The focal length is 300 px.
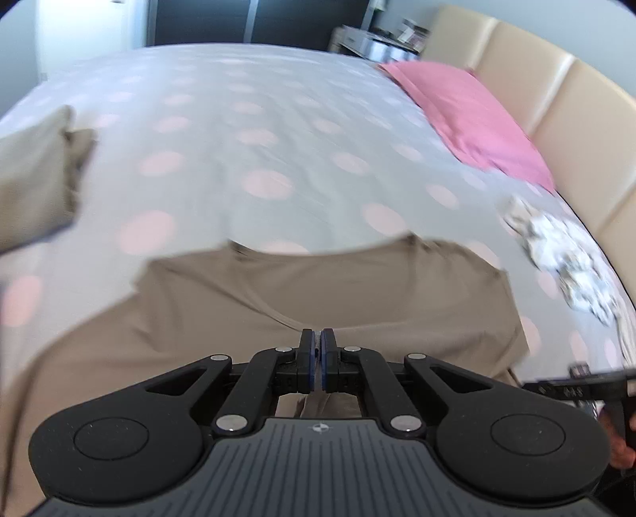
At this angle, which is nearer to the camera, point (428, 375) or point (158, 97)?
point (428, 375)

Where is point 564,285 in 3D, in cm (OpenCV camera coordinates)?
(46.3, 4.1, 41.9)

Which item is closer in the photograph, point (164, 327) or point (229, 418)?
point (229, 418)

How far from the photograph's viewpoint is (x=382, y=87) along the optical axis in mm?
804

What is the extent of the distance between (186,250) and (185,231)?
0.028m

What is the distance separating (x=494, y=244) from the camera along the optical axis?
426 millimetres

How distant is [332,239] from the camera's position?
34.7 centimetres

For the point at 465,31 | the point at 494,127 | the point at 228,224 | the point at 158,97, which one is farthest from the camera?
the point at 465,31

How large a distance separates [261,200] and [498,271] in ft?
1.137

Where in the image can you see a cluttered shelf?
[381, 35]

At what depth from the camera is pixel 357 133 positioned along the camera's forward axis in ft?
1.774

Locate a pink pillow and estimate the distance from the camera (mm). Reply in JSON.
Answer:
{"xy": [469, 115], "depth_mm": 691}

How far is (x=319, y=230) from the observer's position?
13.88 inches

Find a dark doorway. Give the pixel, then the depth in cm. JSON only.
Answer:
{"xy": [254, 20], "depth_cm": 161.6}

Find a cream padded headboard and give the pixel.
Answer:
[557, 99]

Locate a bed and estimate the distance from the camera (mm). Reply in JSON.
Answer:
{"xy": [278, 131], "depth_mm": 480}

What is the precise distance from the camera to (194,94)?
530mm

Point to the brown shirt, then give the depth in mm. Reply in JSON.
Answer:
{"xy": [357, 294], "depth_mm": 305}

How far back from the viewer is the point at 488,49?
92.8 centimetres

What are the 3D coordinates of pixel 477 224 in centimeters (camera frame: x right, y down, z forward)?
(26.5, -6.6, 44.7)

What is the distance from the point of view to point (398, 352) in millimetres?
252

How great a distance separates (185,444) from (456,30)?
1760 millimetres

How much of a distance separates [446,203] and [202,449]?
49.3 cm
